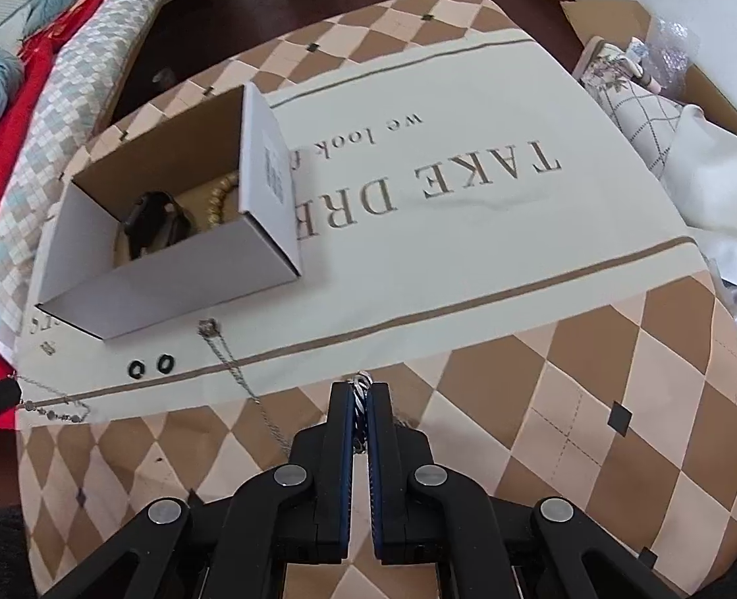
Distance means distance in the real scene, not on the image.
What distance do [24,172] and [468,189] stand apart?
2.029 ft

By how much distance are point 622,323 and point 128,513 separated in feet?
1.095

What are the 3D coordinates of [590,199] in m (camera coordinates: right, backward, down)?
(0.142, -0.226, -0.063)

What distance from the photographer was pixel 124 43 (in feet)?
2.149

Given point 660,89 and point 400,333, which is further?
point 660,89

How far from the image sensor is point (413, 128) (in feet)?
0.918

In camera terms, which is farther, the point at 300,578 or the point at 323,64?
the point at 323,64

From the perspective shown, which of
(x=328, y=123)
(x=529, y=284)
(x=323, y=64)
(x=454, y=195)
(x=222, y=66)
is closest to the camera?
(x=529, y=284)

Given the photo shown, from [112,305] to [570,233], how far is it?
0.964 ft

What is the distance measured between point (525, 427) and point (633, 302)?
96 millimetres

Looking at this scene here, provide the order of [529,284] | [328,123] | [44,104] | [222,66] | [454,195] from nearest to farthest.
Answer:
1. [529,284]
2. [454,195]
3. [328,123]
4. [222,66]
5. [44,104]

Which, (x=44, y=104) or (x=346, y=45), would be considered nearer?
(x=346, y=45)

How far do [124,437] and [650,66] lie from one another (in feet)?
3.317

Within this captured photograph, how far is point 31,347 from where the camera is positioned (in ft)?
0.983

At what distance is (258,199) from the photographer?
20.1 cm

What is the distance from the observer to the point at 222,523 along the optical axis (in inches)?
2.52

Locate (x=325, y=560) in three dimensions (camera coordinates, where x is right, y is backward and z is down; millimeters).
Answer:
(-8, -63, 48)

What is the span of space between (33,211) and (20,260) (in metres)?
0.082

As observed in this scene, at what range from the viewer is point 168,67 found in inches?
53.52

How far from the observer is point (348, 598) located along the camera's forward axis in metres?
0.172

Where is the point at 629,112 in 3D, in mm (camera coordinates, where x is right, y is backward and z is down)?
(440, -523, -309)

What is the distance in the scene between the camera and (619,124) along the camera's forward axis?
544mm

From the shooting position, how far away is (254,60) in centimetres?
37.3
